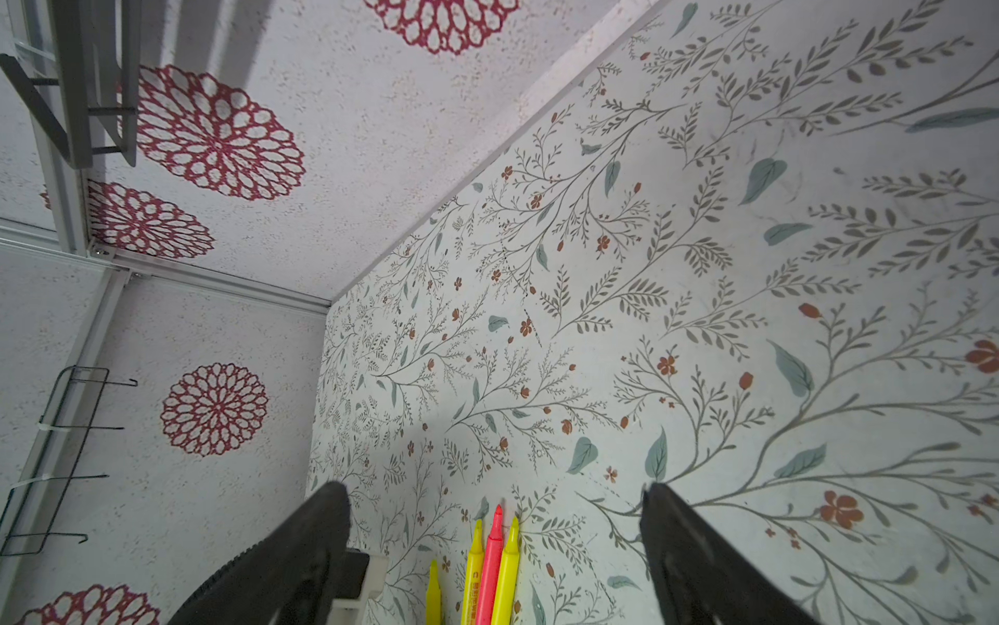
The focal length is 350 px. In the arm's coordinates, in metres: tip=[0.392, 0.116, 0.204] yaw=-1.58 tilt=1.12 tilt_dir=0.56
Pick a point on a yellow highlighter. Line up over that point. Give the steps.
Yellow highlighter: pixel (511, 552)
Going straight down, the gripper lands at: (721, 477)
Error right in the image ≈ -0.172 m
Error up in the image ≈ -0.059 m
Image right, in the arm's axes = (cos(yaw), sin(yaw)) = (cos(-1.58), sin(-1.58)) = (-0.009, -1.000)
Image up, in the arm's axes = (-sin(yaw), cos(yaw)) = (1.000, -0.009)
Move = error right * image right + error up * image up = -0.172 * (-0.009, -1.000) + (-0.059) * (1.000, -0.009) = (-0.057, 0.173) m
Goal = tip + move = (0.392, 0.116) + (-0.057, 0.173) = (0.335, 0.289) m
Distance to move = sqrt((-0.057)^2 + 0.173^2) = 0.182 m
Already lined up (within 0.02 m)? 0.182 >= 0.02, so no
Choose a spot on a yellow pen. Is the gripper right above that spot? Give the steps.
Yellow pen: pixel (473, 569)
Going straight down, the gripper lands at: (721, 477)
Error right in the image ≈ -0.221 m
Error up in the image ≈ -0.078 m
Image right, in the arm's axes = (cos(yaw), sin(yaw)) = (cos(-1.58), sin(-1.58)) = (-0.009, -1.000)
Image up, in the arm's axes = (-sin(yaw), cos(yaw)) = (1.000, -0.009)
Move = error right * image right + error up * image up = -0.221 * (-0.009, -1.000) + (-0.078) * (1.000, -0.009) = (-0.076, 0.222) m
Goal = tip + move = (0.392, 0.116) + (-0.076, 0.222) = (0.316, 0.338) m
Distance to move = sqrt((-0.076)^2 + 0.222^2) = 0.235 m
Lined up (within 0.02 m)? 0.235 >= 0.02, so no
